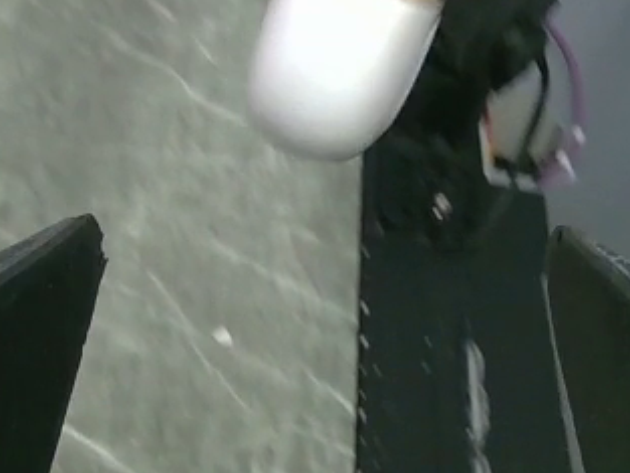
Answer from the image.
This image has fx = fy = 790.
the point at (298, 441) observed depth (inches):
16.0
3D dist the point at (218, 61) to the point at (45, 242) (inches):
16.6
the point at (45, 242) or the point at (417, 174) nearer camera:
point at (45, 242)
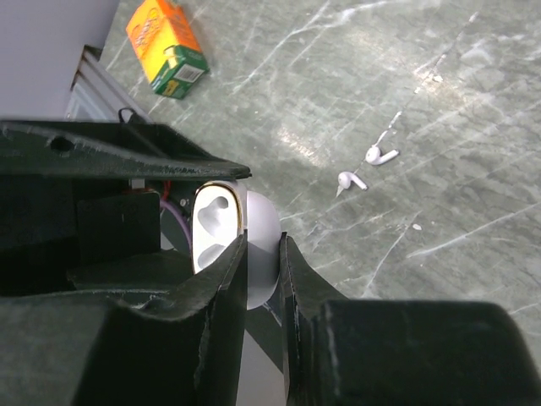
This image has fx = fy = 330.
the point at (513, 214) observed depth (inches):
11.2
3D dist the point at (255, 377) to the point at (236, 96) (inches):
14.8
the point at (236, 96) or the point at (450, 279) nearer camera:
point at (450, 279)
